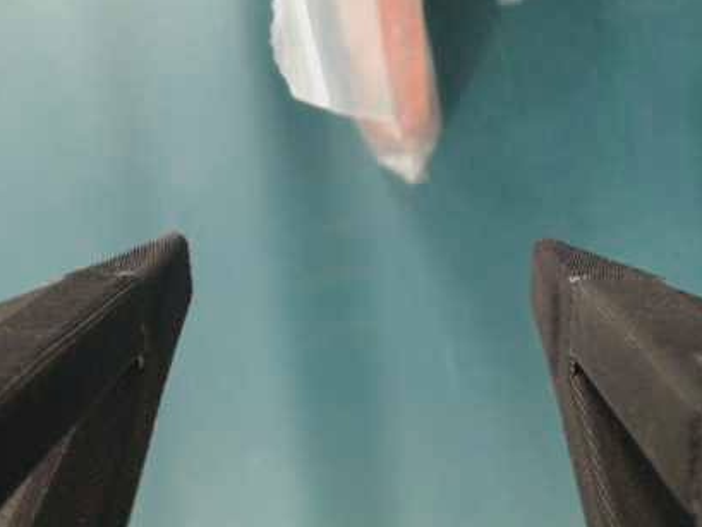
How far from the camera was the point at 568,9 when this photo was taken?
41.2 cm

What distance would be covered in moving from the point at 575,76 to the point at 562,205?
0.158 feet

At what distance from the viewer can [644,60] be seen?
1.340 feet

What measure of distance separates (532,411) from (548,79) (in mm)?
122

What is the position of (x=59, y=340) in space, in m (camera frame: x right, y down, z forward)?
(-0.029, 0.008, 0.112)

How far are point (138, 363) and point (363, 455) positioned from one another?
0.28 metres

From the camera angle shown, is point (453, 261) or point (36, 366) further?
point (453, 261)

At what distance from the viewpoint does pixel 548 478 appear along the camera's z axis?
0.40 meters

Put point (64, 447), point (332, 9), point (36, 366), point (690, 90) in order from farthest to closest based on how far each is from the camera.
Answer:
1. point (690, 90)
2. point (332, 9)
3. point (64, 447)
4. point (36, 366)

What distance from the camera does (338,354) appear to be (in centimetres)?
41.0

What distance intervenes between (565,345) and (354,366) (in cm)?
26.7

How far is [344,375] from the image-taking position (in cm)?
41.0

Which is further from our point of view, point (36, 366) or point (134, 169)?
point (134, 169)

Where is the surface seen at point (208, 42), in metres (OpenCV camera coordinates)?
(-0.054, -0.084, 0.421)

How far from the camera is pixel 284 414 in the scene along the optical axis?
41.1cm

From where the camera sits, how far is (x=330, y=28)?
0.23 m

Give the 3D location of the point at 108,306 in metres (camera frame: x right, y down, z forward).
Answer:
(-0.027, 0.005, 0.126)

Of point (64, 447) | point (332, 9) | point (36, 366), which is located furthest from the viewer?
point (332, 9)

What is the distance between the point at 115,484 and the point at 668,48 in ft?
1.07

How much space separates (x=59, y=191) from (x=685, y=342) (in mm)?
348

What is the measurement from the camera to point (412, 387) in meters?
0.41

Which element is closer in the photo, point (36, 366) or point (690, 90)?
point (36, 366)

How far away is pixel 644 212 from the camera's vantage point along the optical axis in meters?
0.41
